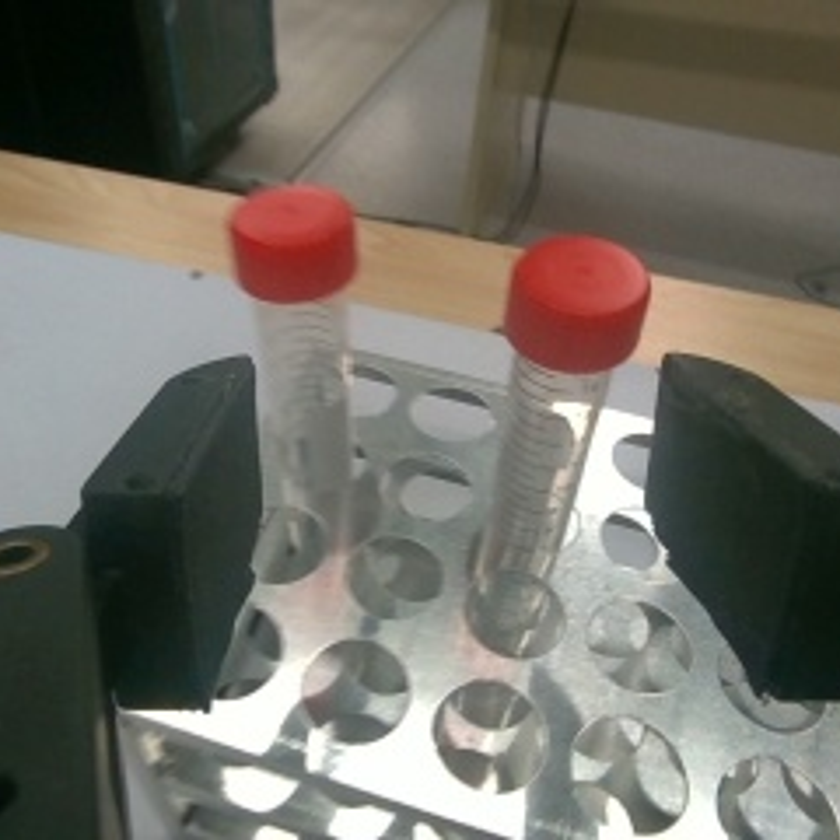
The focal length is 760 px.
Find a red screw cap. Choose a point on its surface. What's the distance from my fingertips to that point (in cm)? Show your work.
Where the fingertips would meet: at (462, 464), depth ≈ 11.2 cm
Red screw cap: at (292, 229), depth ≈ 12.0 cm
Forward = object depth - fingertip depth = 12.0 - 11.2 = 0.8 cm
Right of the fingertips ≈ -2.6 cm
Down from the fingertips ≈ -3.7 cm
Total distance = √(forward² + right² + down²) = √(0.8² + (-2.6)² + (-3.7)²) = 4.6 cm
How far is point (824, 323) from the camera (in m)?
0.372
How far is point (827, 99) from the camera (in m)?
1.240
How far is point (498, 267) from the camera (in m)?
0.388
